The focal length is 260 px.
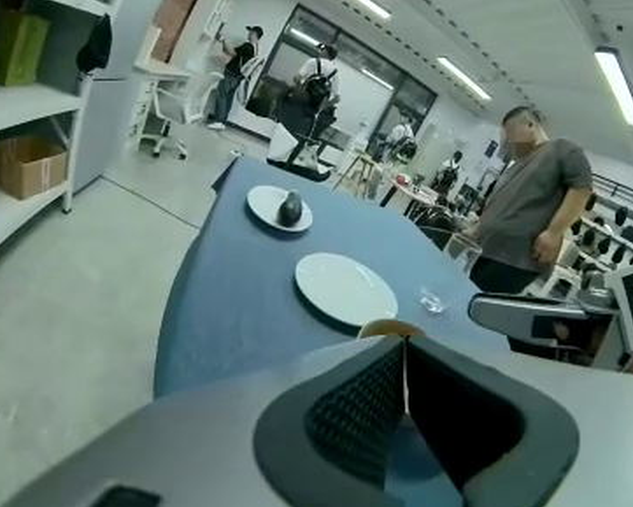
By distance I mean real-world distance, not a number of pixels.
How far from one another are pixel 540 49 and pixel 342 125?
11.625 feet

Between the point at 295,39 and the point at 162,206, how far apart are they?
4.197 m

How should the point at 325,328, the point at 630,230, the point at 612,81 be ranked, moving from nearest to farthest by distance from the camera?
1. the point at 325,328
2. the point at 612,81
3. the point at 630,230

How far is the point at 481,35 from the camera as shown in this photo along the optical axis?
2225mm

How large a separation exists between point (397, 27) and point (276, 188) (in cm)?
474.7

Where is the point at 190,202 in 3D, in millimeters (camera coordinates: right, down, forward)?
(-937, -342, 1952)

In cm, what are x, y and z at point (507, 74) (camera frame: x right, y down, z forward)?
(275.8, -269.7, 270.1)

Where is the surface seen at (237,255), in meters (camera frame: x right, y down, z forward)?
(-0.103, 0.004, 0.362)

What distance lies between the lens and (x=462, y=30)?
2.379 metres

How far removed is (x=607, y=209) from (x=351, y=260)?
398.5 cm

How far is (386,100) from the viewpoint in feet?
14.292

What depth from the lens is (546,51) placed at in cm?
165.5

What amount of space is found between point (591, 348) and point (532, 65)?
3986mm

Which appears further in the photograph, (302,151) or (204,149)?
(204,149)

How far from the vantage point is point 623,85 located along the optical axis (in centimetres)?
92.1

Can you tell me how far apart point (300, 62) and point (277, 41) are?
57.2 cm

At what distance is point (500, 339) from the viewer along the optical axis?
1.333 feet

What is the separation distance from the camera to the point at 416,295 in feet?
1.468

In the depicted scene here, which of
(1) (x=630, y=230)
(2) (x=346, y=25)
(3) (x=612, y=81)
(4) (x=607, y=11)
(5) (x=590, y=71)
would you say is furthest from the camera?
(2) (x=346, y=25)

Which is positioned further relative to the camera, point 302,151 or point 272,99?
point 272,99

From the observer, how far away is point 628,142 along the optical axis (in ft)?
5.533

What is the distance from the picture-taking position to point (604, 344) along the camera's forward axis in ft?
0.394

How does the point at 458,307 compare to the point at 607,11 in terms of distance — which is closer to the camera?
the point at 458,307
